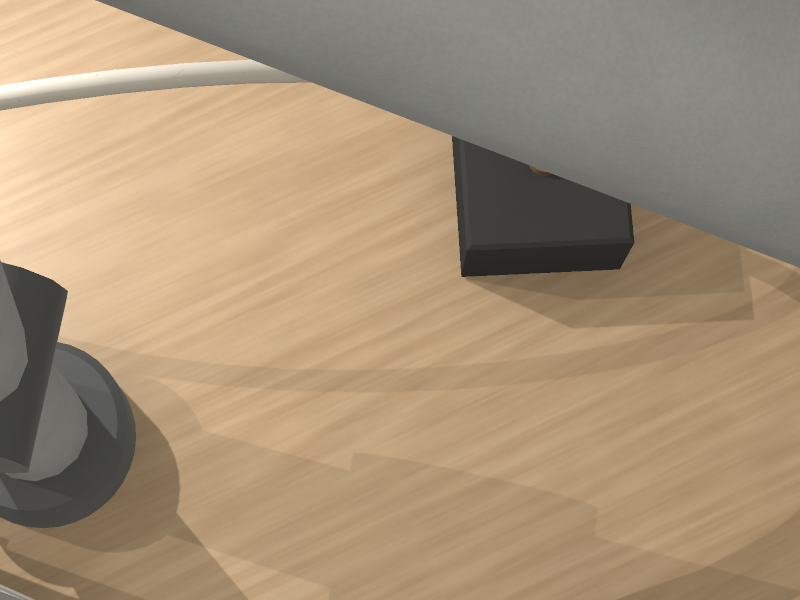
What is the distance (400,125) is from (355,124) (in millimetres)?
22

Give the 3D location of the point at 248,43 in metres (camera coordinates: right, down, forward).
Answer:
(-0.020, -0.033, 0.209)

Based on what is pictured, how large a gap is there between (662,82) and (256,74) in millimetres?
398

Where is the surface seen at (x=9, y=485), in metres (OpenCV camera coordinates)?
(-0.173, 0.082, 0.712)

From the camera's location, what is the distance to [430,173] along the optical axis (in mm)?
791

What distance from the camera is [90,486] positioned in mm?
713

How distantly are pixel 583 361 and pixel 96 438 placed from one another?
0.23m

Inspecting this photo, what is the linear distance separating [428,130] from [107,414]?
21.3 cm

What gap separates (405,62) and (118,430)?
533 mm

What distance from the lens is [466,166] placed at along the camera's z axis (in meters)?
0.74

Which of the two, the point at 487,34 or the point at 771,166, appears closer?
the point at 487,34

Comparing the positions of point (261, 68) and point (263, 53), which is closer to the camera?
point (263, 53)

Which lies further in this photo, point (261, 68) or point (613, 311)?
point (613, 311)

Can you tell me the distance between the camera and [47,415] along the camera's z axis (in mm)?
640

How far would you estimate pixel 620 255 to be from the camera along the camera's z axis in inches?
29.70

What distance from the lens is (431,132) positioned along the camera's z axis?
796 mm

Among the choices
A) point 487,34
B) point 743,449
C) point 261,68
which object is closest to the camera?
point 487,34

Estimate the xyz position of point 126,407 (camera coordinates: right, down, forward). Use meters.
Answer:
(-0.124, 0.049, 0.730)

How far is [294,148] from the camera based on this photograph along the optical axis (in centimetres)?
79.3

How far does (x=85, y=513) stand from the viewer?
73.2 centimetres

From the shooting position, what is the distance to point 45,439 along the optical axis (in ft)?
2.15

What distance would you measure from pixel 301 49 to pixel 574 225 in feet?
1.75

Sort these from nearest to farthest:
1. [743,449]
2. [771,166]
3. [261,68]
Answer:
[771,166] < [261,68] < [743,449]
